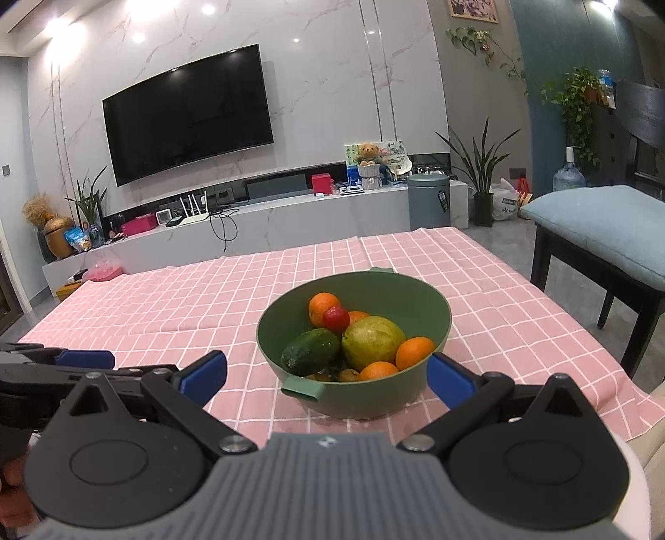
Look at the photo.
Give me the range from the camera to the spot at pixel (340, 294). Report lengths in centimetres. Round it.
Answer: 40 cm.
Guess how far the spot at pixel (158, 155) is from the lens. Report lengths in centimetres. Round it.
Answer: 179 cm.
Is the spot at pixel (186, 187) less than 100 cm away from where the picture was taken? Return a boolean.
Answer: False
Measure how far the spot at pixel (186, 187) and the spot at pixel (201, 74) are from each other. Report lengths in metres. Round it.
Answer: 0.82 m.
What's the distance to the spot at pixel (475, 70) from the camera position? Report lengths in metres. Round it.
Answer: 1.69 m.
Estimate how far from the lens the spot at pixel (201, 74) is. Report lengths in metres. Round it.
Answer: 1.57 m.
